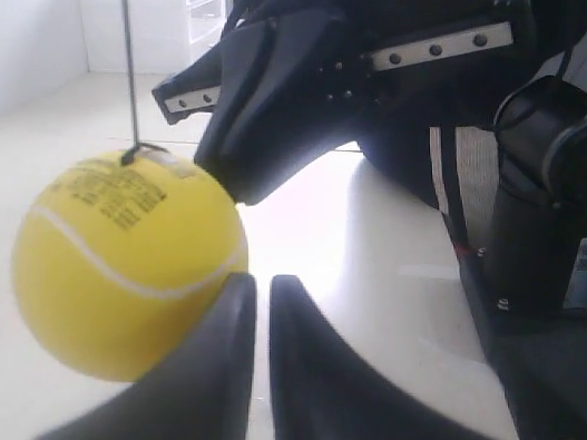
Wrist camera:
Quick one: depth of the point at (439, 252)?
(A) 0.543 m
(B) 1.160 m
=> (A)
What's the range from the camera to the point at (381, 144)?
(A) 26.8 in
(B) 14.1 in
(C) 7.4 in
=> (A)
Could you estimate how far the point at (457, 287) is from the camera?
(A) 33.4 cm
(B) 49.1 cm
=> (B)
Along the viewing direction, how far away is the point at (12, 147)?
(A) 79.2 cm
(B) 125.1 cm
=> (A)
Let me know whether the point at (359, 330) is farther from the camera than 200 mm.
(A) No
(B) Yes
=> (B)
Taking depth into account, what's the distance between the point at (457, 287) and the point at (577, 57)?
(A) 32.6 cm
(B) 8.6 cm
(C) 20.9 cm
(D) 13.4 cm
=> (C)
